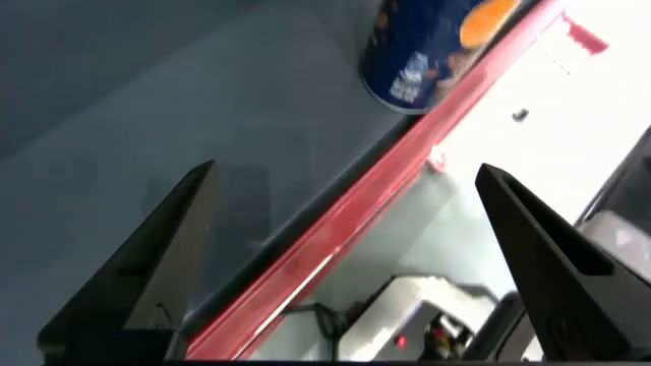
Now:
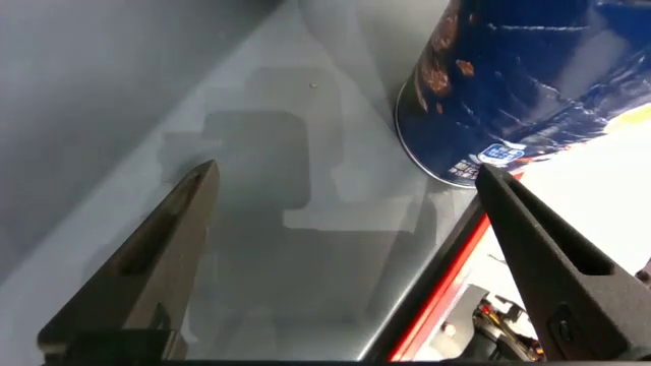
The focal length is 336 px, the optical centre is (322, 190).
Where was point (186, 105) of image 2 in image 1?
[225, 20]
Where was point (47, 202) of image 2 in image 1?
[116, 61]
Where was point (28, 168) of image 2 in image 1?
[106, 39]
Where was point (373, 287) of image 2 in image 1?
[338, 144]
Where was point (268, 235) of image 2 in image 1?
[270, 104]
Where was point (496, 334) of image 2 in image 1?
[445, 355]
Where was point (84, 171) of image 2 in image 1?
[146, 47]
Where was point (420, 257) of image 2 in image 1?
[372, 131]
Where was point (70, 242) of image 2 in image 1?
[129, 88]
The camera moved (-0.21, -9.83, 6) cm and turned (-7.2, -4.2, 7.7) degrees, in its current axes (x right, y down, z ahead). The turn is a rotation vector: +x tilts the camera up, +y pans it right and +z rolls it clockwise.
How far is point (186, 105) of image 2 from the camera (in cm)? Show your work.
Same point in image 1: (225, 20)
Lens distortion: small
Without the rotation = (225, 20) rotated by (7.2, 4.2, -7.7) degrees = (219, -18)
Parallax in y = -18 - 105 = -123 px
Pixels from centre = -18 - 190 = -208 px
Depth = (focal length * move down - pixels from centre * move ahead) / parallax = (336 * (-9.83) - (-208) * 6) / (-123) = (-3302.88 - (-1248)) / (-123) = -2054.88 / (-123) = 16.7 cm
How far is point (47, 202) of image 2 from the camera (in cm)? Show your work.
Same point in image 1: (116, 61)
Lens distortion: small
Without the rotation = (116, 61) rotated by (7.2, 4.2, -7.7) degrees = (121, 45)
Parallax in y = 45 - 202 = -157 px
Pixels from centre = 45 - 190 = -145 px
Depth = (focal length * move down - pixels from centre * move ahead) / parallax = (336 * (-9.83) - (-145) * 6) / (-157) = (-3302.88 - (-870)) / (-157) = -2432.88 / (-157) = 15.5 cm
